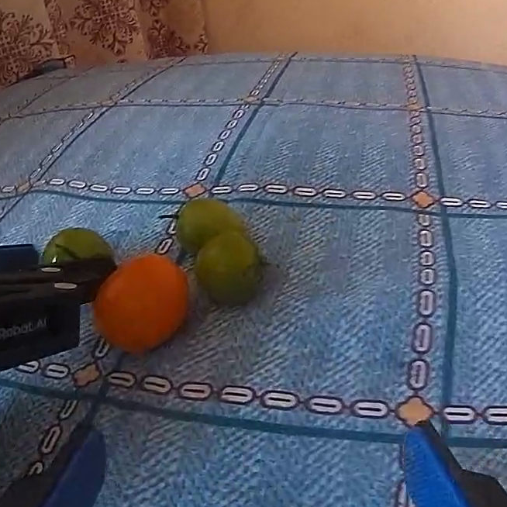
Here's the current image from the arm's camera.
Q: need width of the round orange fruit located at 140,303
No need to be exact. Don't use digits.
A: Forty millimetres
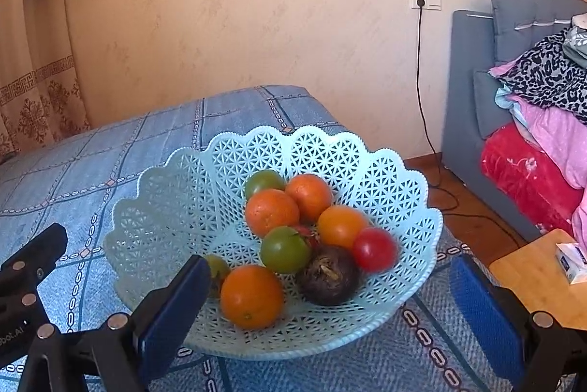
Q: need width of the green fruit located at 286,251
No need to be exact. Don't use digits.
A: Twenty-eight millimetres
